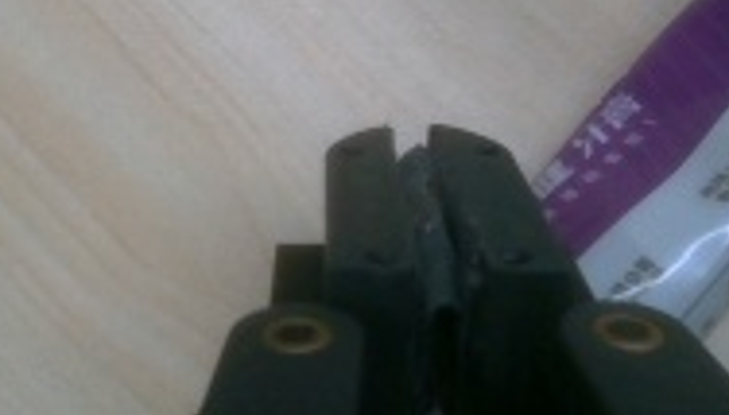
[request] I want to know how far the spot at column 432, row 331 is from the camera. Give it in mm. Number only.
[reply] 84
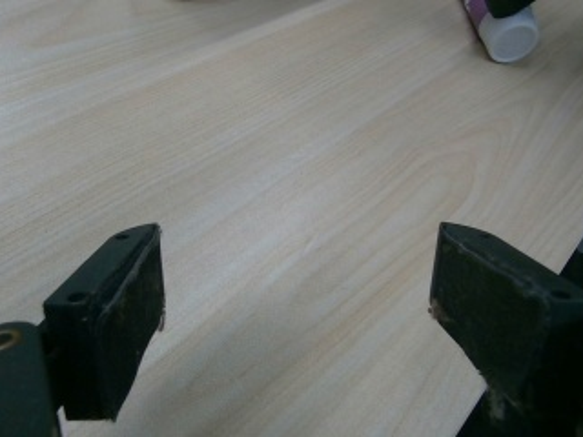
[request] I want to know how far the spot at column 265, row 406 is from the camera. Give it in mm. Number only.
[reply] 122
